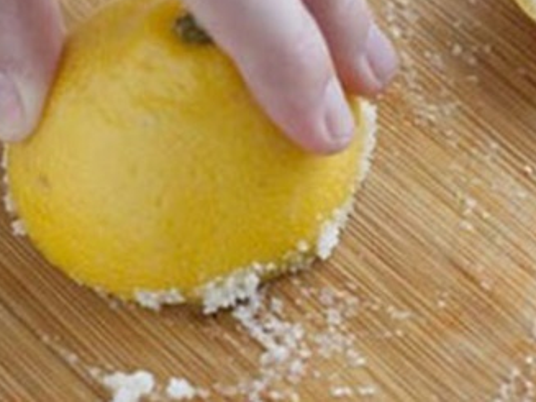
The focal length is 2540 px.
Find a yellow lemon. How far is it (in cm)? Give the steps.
Location: (171, 164)
Opposite edges: (49, 99), (328, 253)
Size in pixels = √((328 - 49)² + (253 - 99)²) = 319 px
True size ≈ 5.4 cm
Distance = focal length · true size / size in pixels = 2540 · 5.4 / 319 = 43.0 cm
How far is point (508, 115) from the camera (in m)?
0.468
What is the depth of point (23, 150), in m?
0.442
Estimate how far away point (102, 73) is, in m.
0.429
